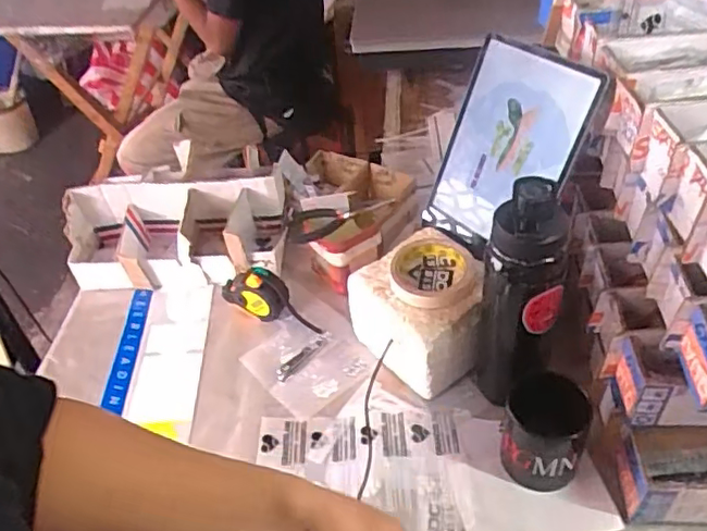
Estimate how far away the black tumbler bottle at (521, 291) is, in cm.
66.8
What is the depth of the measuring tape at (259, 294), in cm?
85.8
